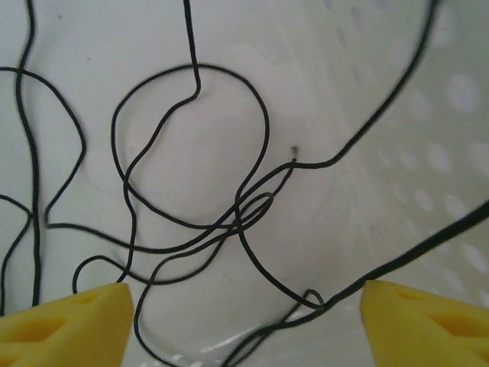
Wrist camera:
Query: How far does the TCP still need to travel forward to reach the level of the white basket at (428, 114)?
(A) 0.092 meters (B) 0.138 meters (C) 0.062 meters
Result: C
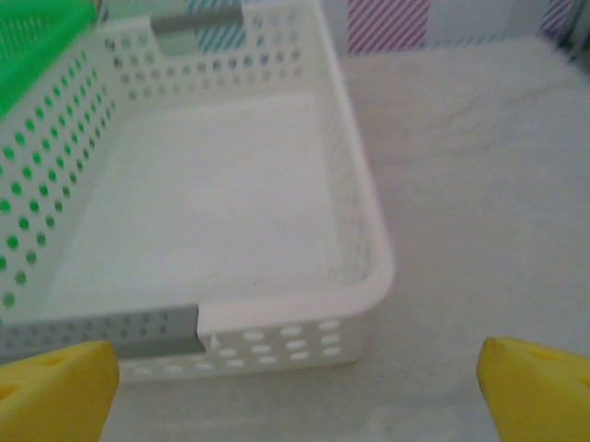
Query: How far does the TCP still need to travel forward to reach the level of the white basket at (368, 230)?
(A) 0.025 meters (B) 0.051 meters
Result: B
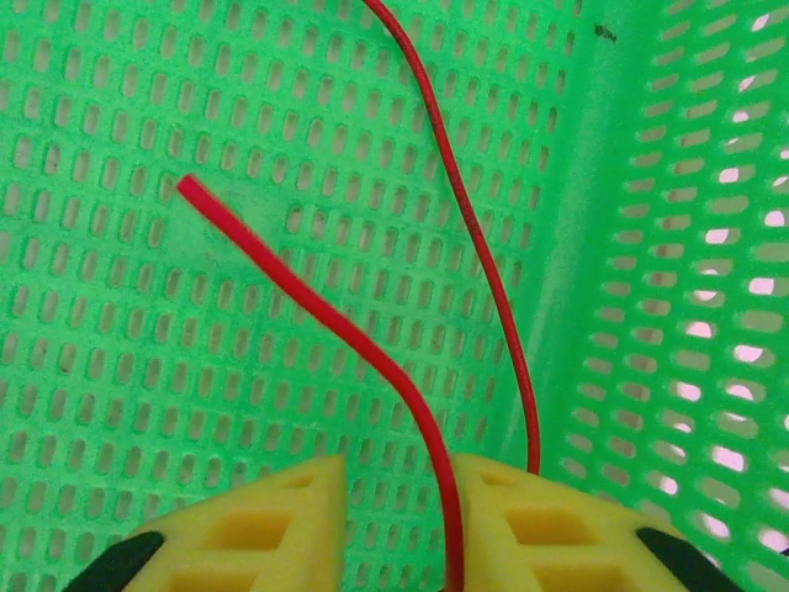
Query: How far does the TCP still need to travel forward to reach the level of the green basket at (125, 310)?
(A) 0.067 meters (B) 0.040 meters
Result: B
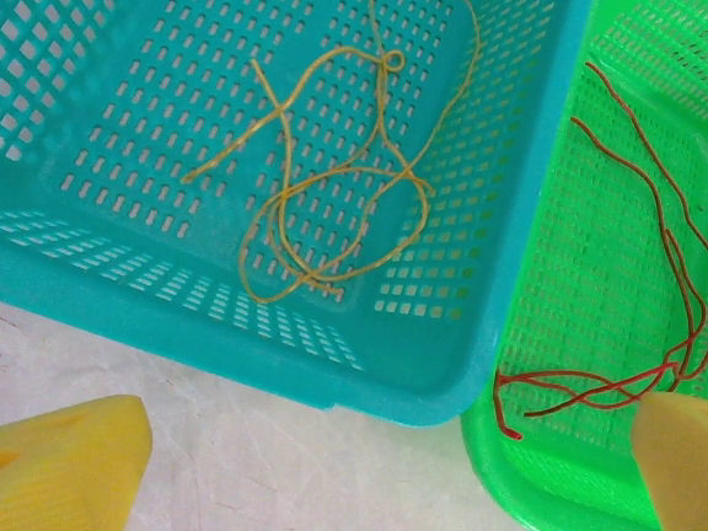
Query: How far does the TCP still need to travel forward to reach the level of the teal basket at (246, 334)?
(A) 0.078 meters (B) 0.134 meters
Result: A
